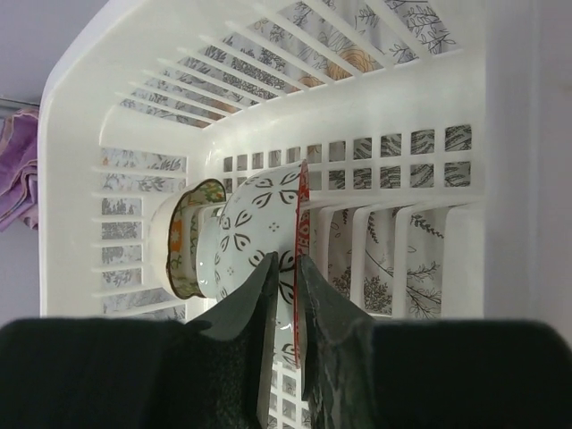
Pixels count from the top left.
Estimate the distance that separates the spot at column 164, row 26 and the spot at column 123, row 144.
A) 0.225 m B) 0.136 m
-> B
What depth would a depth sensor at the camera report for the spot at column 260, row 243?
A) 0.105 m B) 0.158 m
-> B
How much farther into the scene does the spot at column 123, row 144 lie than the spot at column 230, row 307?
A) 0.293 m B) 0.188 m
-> B
